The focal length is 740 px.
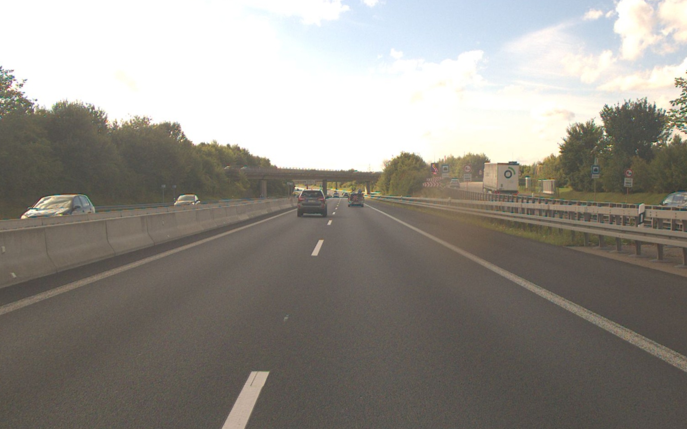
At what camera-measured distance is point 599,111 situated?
76.1 metres

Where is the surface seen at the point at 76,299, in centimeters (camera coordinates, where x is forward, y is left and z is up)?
(1072, 380, -115)

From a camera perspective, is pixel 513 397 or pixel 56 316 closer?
pixel 513 397

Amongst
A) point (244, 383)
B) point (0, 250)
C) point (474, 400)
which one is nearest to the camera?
point (474, 400)

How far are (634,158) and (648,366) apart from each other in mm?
63397

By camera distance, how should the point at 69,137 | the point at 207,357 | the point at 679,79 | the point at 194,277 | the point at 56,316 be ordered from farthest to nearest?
the point at 69,137 > the point at 679,79 > the point at 194,277 > the point at 56,316 > the point at 207,357

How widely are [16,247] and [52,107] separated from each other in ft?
205

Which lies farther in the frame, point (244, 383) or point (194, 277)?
point (194, 277)

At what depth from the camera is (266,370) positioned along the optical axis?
647 centimetres

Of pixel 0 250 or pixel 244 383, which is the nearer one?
pixel 244 383

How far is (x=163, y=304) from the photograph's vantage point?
33.5ft

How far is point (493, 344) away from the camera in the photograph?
24.8ft

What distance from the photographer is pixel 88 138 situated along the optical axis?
230 feet

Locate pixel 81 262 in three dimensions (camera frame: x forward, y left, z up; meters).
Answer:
(14.99, 5.21, -0.91)

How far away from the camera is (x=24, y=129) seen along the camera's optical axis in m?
54.5

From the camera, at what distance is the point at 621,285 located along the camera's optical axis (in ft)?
41.2

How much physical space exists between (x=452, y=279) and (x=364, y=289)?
2434mm

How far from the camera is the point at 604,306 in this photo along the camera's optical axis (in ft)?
33.3

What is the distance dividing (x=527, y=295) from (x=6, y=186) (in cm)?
5098

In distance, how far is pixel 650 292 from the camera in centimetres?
1161

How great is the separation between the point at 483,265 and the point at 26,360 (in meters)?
10.8

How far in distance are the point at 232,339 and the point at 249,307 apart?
2030mm

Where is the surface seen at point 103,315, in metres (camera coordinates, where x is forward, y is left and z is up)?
(9.34, 2.98, -1.19)
